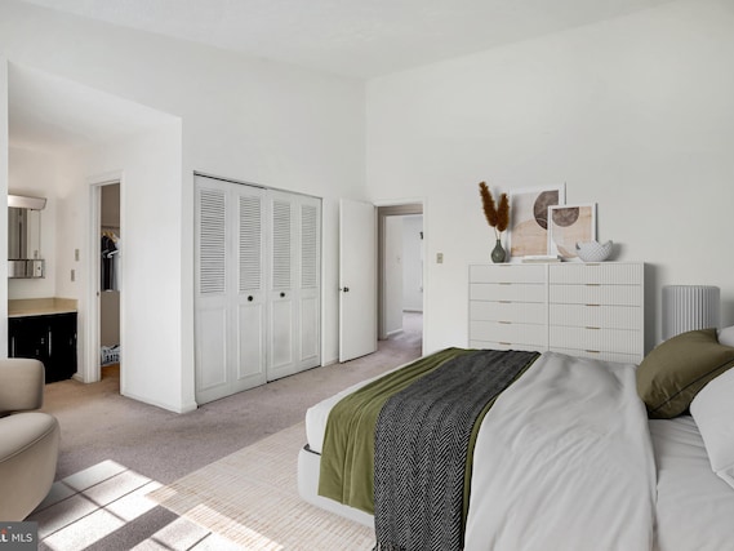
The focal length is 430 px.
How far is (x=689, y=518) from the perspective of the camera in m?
1.12

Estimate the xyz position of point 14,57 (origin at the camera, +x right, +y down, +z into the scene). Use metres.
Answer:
(-2.07, -1.28, 2.50)

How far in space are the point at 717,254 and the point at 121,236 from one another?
16.7 ft

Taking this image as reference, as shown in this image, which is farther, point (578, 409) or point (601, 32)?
point (601, 32)

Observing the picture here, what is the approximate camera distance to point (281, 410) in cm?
335

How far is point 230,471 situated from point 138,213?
2.33 m

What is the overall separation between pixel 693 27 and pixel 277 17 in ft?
11.5

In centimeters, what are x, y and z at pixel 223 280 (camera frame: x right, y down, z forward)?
(-123, 4, 368)

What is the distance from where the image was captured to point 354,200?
199 inches

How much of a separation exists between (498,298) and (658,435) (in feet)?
8.54

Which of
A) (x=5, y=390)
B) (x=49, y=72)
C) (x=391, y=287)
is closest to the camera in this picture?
(x=5, y=390)

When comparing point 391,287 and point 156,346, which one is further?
point 391,287

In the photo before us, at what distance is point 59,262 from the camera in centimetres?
435

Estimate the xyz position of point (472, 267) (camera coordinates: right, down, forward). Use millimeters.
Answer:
(1034, -75, 4234)

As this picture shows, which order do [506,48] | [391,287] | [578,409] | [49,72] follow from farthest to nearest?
[391,287]
[506,48]
[49,72]
[578,409]

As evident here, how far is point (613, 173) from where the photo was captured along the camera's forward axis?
13.3 feet

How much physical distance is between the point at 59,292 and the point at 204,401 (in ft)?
7.08

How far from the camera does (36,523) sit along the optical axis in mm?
1822

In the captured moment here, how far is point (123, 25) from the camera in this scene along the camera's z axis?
2.98m

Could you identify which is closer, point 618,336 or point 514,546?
point 514,546

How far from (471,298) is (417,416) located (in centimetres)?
274

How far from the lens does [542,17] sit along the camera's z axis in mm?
3839

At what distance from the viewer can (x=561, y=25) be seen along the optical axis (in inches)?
159
